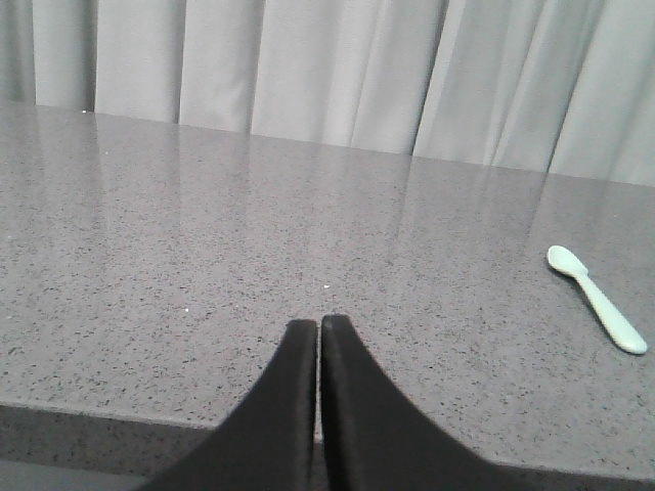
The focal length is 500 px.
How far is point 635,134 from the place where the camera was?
841 millimetres

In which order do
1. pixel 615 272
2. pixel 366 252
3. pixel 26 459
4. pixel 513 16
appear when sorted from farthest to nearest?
pixel 513 16
pixel 615 272
pixel 366 252
pixel 26 459

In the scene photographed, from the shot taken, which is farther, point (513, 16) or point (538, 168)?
point (538, 168)

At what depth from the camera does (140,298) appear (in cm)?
34.5

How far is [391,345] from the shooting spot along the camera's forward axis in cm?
32.9

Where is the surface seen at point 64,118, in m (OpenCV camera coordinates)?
(-0.387, -0.163, 0.789)

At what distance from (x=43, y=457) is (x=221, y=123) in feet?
2.15

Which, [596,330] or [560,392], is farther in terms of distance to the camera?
[596,330]

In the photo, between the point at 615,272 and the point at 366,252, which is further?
the point at 615,272

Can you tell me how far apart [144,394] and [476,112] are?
721 millimetres

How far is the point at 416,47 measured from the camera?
796 mm

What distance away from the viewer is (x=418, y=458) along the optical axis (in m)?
0.07

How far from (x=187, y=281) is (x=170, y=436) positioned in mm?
138

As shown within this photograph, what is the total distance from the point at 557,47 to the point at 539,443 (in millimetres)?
694

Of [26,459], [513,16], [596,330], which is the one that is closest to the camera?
[26,459]

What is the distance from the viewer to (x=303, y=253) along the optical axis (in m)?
0.44

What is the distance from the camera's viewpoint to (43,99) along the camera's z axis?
84.1cm

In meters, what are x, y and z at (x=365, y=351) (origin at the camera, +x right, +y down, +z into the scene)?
(0.010, 0.025, 0.098)

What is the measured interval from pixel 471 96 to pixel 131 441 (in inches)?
28.89

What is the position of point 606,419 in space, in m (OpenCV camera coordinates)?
(0.167, 0.113, 0.289)

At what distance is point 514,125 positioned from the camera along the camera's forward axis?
0.82 metres

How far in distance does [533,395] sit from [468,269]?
0.17m

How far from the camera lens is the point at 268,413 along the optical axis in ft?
0.25
